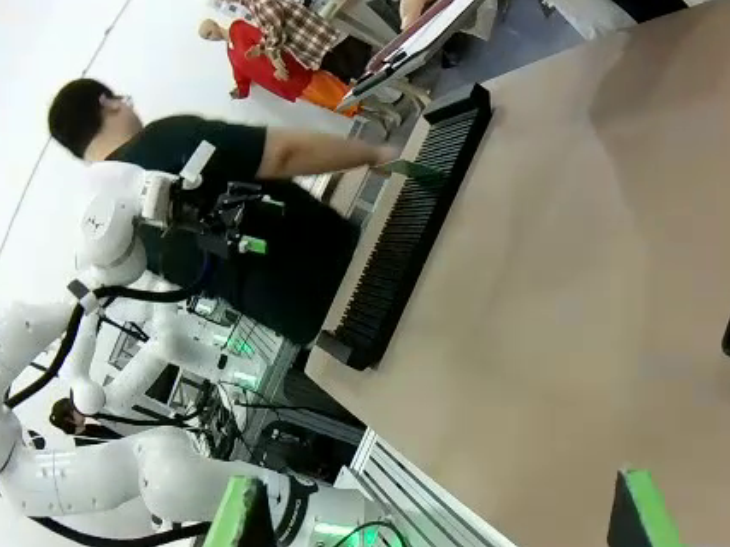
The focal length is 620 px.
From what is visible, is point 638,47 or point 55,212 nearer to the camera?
point 638,47

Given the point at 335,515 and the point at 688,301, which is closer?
the point at 688,301

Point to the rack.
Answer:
[402,228]

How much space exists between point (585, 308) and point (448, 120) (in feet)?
1.825

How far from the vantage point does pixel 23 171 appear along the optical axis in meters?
4.629

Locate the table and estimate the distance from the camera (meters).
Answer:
(590, 315), 0.539 meters

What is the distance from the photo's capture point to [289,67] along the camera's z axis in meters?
4.601

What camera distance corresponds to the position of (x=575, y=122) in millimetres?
704

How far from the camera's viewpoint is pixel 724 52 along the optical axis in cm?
50.6

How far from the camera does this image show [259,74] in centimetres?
475.2

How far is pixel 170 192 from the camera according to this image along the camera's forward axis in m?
0.910

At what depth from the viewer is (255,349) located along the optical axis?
2372 millimetres

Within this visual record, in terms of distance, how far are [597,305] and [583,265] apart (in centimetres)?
5.7

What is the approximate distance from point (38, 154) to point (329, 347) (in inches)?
184.75

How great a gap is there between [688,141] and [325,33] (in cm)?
412.8

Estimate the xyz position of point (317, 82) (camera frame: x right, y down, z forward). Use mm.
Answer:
(-385, -1474, 4628)

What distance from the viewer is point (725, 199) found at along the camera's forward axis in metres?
0.442

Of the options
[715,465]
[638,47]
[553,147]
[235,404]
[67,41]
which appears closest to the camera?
[715,465]

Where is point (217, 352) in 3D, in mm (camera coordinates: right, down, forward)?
(-531, 280, 2166)
